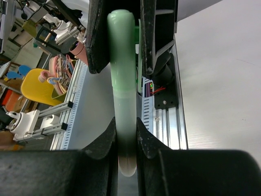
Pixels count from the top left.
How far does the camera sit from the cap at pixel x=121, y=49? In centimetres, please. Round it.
7 cm
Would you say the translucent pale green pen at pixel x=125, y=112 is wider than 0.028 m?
No
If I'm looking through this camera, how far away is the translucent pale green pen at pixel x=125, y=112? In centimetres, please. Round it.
9 cm
